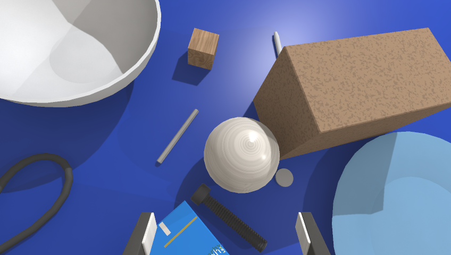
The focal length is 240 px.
fingertip-to-box at [352, 89] lateral offset	0.096m right
Wrist image vertical direction from the gripper's centerline for the bowl at [73, 48]	up
the coin at [284, 177] L/R of the gripper	right
the bolt at [228, 218] along-axis offset from the fingertips	0.052m
forward gripper travel left to the bowl at [73, 48]	0.175m
gripper advance needed to reach the surface at [336, 53]	0.105m
horizontal and vertical fingertip correction for the block at [202, 49]	0.024m left and 0.054m up
the box at [352, 89] vertical misalignment, end effector frame	0.045m up
